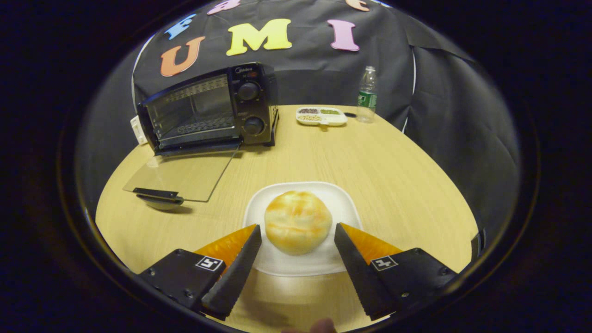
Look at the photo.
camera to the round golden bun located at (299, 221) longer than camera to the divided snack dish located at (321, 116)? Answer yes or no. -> no
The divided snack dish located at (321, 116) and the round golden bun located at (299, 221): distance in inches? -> 14.9 inches or so.
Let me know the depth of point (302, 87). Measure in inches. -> Roughly 27.1 inches from the viewpoint.
